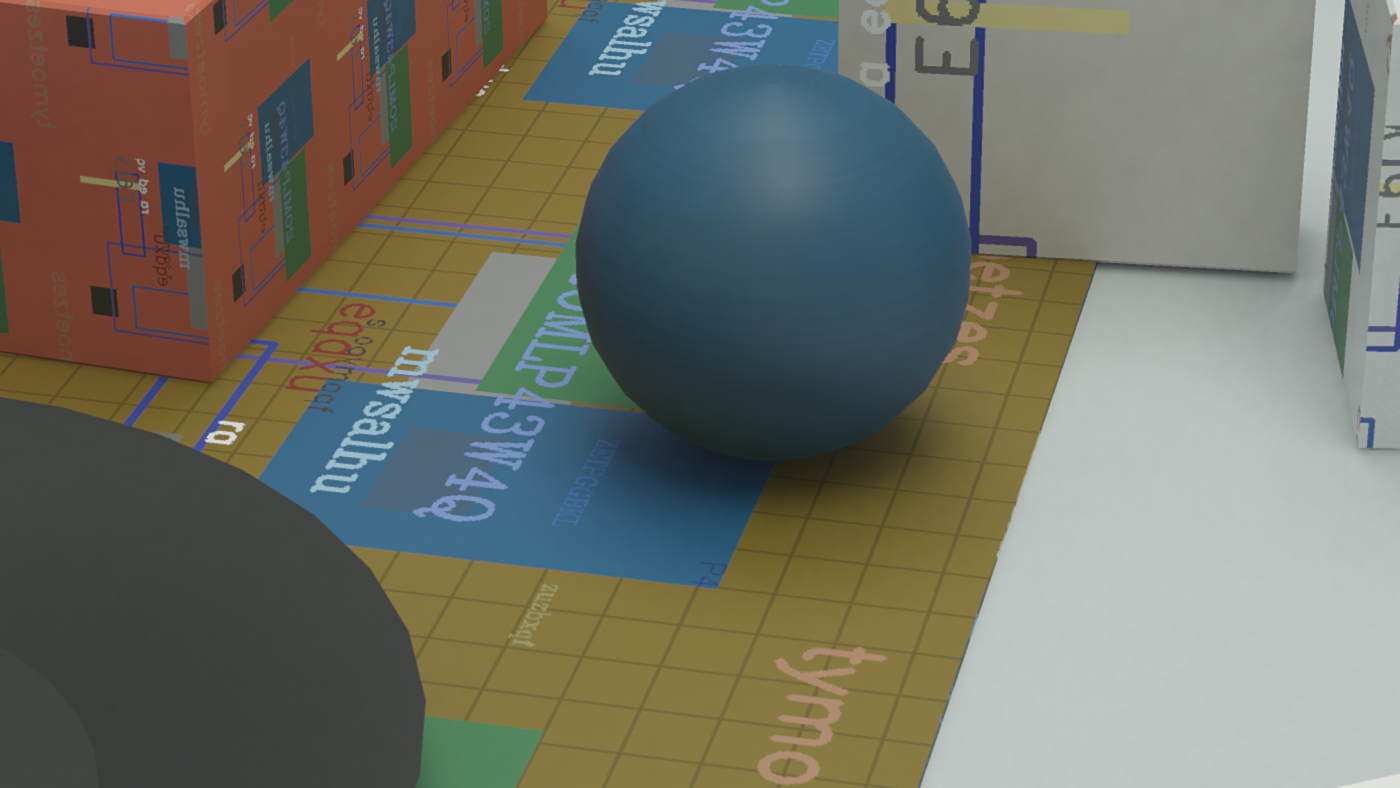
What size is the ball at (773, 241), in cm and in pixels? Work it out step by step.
True size ~ 6.5 cm
Endpoints: (773, 64), (773, 460)
Size in pixels = 460 - 64 = 396 px
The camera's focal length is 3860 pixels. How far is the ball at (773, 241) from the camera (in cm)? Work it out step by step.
Depth = focal length * true size / size in pixels = 3860 * 6.5 / 396 = 63.4 cm
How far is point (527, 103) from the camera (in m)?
0.792
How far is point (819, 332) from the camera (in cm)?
62.0
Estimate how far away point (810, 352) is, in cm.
62.1
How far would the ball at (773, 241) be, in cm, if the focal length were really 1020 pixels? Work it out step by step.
Depth = focal length * true size / size in pixels = 1020 * 6.5 / 396 = 16.7 cm
